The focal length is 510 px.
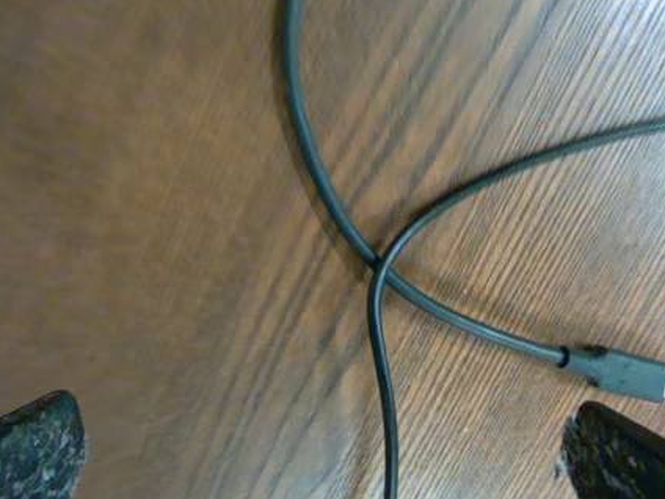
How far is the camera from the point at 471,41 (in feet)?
0.436

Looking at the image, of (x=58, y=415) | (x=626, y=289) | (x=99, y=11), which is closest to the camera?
(x=58, y=415)

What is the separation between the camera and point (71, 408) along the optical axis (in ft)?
0.298

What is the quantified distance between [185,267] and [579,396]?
0.122m

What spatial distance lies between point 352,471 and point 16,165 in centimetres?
12.5

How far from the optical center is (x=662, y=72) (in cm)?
13.8

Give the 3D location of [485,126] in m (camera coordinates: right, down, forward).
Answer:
(0.041, -0.033, 0.137)

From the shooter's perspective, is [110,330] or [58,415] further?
[110,330]

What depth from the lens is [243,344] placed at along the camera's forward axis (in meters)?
0.142

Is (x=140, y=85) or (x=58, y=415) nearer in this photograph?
(x=58, y=415)

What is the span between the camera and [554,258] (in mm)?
145

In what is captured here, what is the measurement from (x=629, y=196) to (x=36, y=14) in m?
0.164

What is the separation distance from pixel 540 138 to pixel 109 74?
115mm

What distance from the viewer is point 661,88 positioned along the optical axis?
0.139 metres

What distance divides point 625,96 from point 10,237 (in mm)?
170

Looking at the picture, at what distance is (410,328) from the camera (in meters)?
0.145

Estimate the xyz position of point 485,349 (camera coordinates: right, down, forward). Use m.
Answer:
(0.045, 0.029, 0.148)

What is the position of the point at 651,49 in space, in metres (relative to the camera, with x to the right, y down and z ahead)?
(0.088, -0.055, 0.137)

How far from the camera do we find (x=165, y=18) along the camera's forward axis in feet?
0.415

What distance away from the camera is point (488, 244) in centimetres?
14.3

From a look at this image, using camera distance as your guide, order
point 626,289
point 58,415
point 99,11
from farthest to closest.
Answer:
point 626,289 > point 99,11 > point 58,415

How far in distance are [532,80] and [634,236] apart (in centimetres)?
5.4
